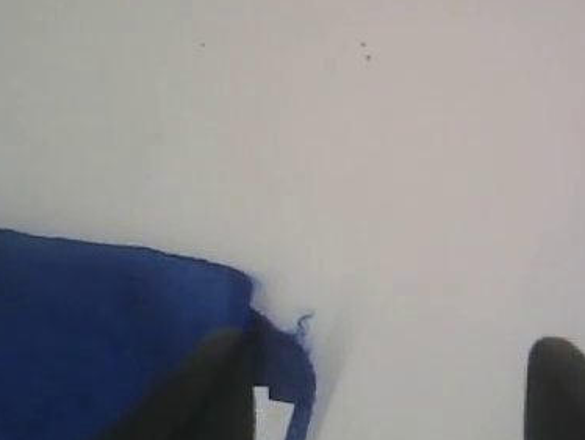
How much more must the gripper move forward for its fingers to be level with the towel @ column 35, row 346, in cm?
Answer: Approx. 10.0 centimeters.
Exercise: find the lateral displacement from the fingertips to the towel @ column 35, row 346. (in cm)
Answer: 10.4 centimeters to the left.
